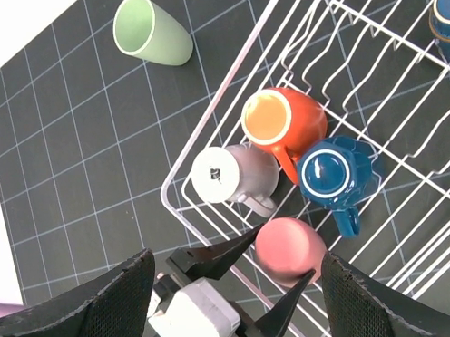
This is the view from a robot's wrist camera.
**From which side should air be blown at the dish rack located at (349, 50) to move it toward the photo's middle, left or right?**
right

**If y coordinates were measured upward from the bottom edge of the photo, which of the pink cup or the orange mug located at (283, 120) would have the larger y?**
the orange mug

